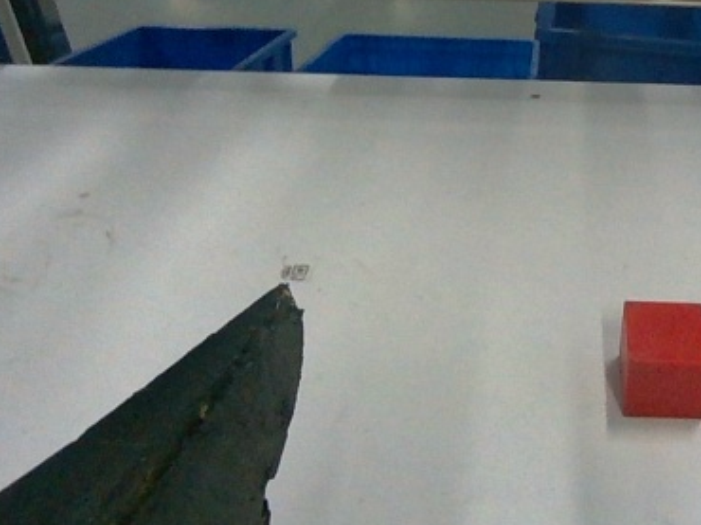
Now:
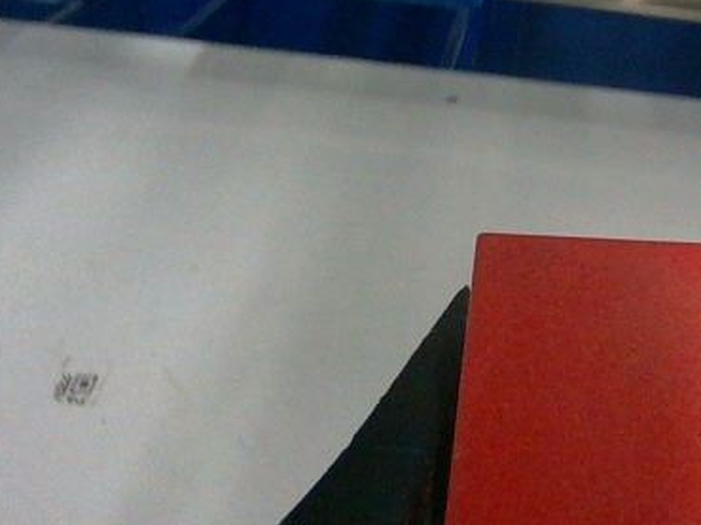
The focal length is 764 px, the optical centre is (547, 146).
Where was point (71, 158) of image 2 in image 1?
[257, 146]
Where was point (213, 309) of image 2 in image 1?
[381, 226]
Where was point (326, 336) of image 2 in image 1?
[467, 237]
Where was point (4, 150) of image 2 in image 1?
[208, 145]
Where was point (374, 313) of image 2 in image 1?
[500, 223]
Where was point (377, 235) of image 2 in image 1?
[494, 179]
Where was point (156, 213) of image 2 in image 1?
[327, 174]
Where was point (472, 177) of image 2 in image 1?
[559, 141]
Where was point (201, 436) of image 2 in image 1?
[390, 294]
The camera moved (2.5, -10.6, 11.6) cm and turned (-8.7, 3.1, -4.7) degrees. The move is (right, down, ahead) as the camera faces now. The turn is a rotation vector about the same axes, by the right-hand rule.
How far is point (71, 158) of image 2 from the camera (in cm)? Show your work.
In image 1: (257, 146)
Lens distortion: small
Corrected for the turn = (257, 146) rotated by (8.7, -3.1, 4.7) degrees = (210, 1)
Parallax in y = 1 - 158 = -157 px
Pixels from centre = 1 - 146 = -145 px
Depth = (focal length * move down - pixels from centre * move ahead) / parallax = (764 * (-10.6) - (-145) * 11.6) / (-157) = (-8098.4 - (-1682)) / (-157) = -6416.4 / (-157) = 40.9 cm
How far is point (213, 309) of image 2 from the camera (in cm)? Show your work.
In image 1: (381, 226)
Lens distortion: small
Corrected for the turn = (381, 226) rotated by (8.7, -3.1, 4.7) degrees = (336, 94)
Parallax in y = 94 - 309 = -215 px
Pixels from centre = 94 - 146 = -52 px
Depth = (focal length * move down - pixels from centre * move ahead) / parallax = (764 * (-10.6) - (-52) * 11.6) / (-215) = (-8098.4 - (-603.2)) / (-215) = -7495.2 / (-215) = 34.9 cm
